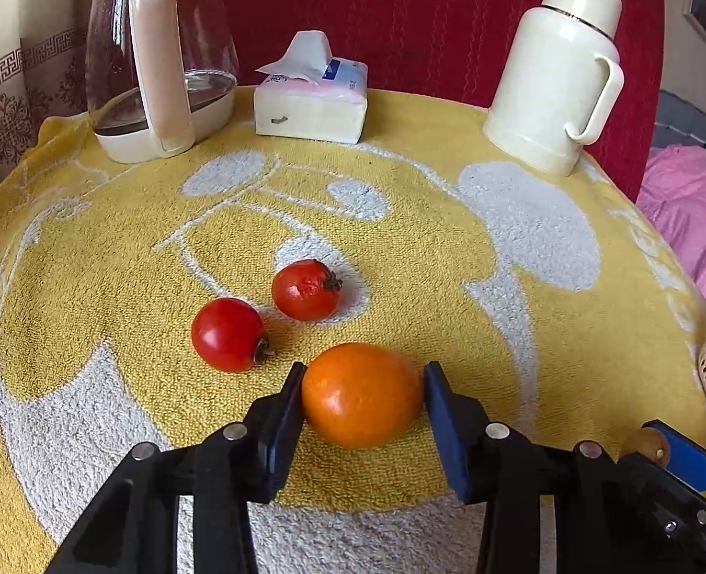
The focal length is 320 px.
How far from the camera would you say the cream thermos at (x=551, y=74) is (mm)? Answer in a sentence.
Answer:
That's 220 mm.
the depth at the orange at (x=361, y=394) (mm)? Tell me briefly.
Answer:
Somewhere near 93 mm.
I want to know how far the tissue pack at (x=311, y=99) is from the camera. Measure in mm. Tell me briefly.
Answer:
224 mm from the camera.
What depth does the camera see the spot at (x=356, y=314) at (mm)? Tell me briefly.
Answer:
Approximately 148 mm.
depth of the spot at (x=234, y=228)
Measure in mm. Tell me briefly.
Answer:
Depth: 168 mm.
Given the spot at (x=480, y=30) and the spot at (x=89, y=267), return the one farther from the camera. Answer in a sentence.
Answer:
The farther one is the spot at (x=480, y=30).
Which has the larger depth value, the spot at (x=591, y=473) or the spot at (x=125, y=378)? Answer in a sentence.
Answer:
The spot at (x=125, y=378) is further.
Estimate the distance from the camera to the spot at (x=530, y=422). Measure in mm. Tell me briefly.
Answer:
Around 120 mm.
